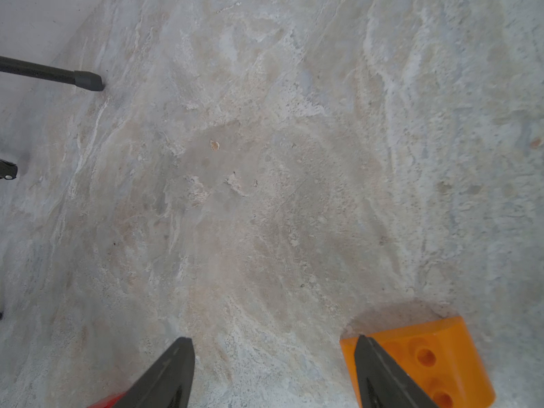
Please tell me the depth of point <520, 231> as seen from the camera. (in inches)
4.4 in.
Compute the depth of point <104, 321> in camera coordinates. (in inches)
8.5 in.
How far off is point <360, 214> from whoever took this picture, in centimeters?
14.3 cm.
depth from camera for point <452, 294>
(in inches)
4.6 in.
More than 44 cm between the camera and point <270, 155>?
No.
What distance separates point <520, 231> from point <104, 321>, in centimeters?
31.8 cm.
